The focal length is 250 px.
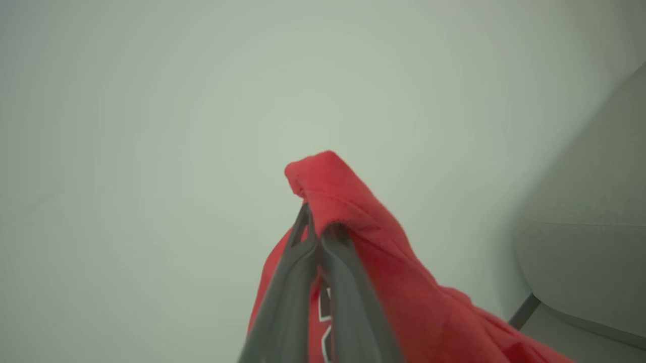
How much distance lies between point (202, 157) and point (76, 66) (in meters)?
0.216

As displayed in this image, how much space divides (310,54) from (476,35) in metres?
0.431

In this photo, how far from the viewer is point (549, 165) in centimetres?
64.9

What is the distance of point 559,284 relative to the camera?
0.477m

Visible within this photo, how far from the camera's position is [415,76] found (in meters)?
0.529

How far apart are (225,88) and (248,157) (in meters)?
0.120

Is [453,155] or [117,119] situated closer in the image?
[117,119]

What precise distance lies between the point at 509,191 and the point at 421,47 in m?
0.410

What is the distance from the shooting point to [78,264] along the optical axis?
1.102 feet

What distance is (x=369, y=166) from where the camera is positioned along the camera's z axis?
490mm

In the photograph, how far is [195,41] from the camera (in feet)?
1.291

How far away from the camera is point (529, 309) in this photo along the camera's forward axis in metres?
0.605

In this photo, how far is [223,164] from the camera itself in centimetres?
40.5

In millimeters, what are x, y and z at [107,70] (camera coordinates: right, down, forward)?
(-318, -155, 353)

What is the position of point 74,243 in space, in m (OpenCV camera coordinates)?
(-0.350, 0.098, 0.335)

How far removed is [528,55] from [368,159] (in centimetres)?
56.9

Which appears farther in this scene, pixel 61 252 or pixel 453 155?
pixel 453 155

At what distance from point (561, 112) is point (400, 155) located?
55.9 cm

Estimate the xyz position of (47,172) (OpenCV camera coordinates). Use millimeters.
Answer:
(-384, -4, 327)

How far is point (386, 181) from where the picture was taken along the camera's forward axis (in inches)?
19.66

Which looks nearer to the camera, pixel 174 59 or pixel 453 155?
pixel 174 59
